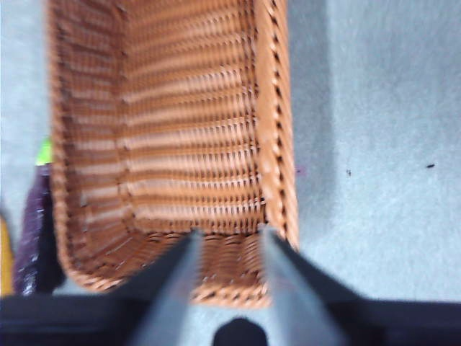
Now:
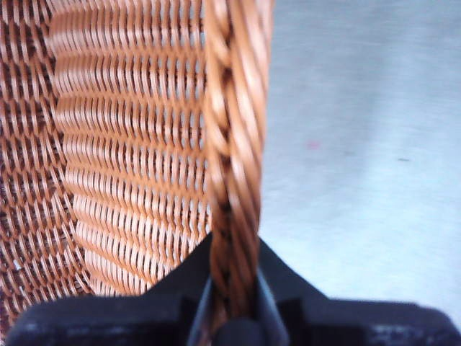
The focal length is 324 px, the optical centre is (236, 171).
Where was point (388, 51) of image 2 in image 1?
[372, 23]
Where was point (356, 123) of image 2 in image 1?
[351, 129]
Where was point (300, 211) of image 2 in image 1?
hidden
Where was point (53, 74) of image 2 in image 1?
out of view
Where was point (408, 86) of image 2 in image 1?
[413, 62]
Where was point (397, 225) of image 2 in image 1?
[447, 264]
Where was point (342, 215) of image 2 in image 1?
[361, 259]
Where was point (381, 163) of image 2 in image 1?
[400, 177]
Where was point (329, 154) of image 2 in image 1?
[323, 178]
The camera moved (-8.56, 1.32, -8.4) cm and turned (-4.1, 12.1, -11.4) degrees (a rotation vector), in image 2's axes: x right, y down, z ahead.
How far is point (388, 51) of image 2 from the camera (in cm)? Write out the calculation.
Match in image 1: (372, 23)
Lens distortion: small
Corrected for the turn = (372, 23) rotated by (4.1, -12.1, 11.4) degrees = (327, 28)
Disparity in x = 327 − 388 = -61 px
Pixels from centre = 327 − 236 = 91 px
Depth = (focal length × move right − pixels from centre × move ahead) / disparity = (324 × (-8.56) − 91 × (-8.4)) / (-61) = (-2773.44 − (-764.4)) / (-61) = -2009.04 / (-61) = 32.9 cm
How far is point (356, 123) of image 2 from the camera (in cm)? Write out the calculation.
Match in image 1: (351, 129)
Lens distortion: small
Corrected for the turn = (351, 129) rotated by (4.1, -12.1, 11.4) degrees = (287, 124)
Disparity in x = 287 − 356 = -69 px
Pixels from centre = 287 − 236 = 51 px
Depth = (focal length × move right − pixels from centre × move ahead) / disparity = (324 × (-8.56) − 51 × (-8.4)) / (-69) = (-2773.44 − (-428.4)) / (-69) = -2345.04 / (-69) = 34.0 cm
